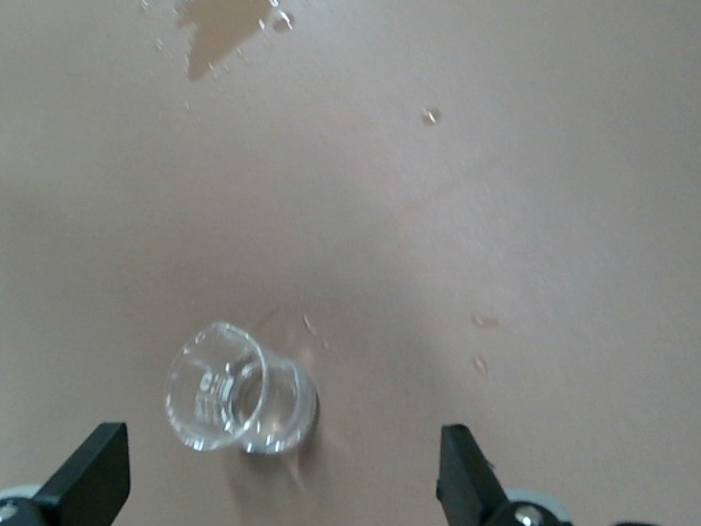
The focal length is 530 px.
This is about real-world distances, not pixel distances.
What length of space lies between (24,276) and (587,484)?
1.177 feet

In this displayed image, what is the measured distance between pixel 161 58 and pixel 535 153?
0.958 ft

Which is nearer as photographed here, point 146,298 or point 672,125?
point 672,125

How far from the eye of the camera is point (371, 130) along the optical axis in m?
0.31

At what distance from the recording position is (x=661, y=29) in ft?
0.91

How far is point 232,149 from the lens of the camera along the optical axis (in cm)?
34.1

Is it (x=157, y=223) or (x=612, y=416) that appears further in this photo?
(x=157, y=223)

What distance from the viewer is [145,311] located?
31.4cm

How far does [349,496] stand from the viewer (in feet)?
0.79

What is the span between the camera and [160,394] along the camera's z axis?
28.9cm

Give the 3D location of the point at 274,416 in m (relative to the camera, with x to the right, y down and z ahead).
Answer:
(-0.037, 0.073, 0.256)

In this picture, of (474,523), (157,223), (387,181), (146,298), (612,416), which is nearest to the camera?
(474,523)

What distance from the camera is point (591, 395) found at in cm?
22.5

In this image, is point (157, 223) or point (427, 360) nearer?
point (427, 360)

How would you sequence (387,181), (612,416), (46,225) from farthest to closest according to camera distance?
1. (46,225)
2. (387,181)
3. (612,416)

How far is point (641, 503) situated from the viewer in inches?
8.13

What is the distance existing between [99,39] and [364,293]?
348mm

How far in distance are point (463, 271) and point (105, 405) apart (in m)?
0.21

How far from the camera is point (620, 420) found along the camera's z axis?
0.717 feet

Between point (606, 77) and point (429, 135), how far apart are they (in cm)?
9.4

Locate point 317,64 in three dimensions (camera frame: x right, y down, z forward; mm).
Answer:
(-22, -131, 346)

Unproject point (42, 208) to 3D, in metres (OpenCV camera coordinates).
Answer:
(-0.228, -0.040, 0.380)

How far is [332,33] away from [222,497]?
0.945 ft
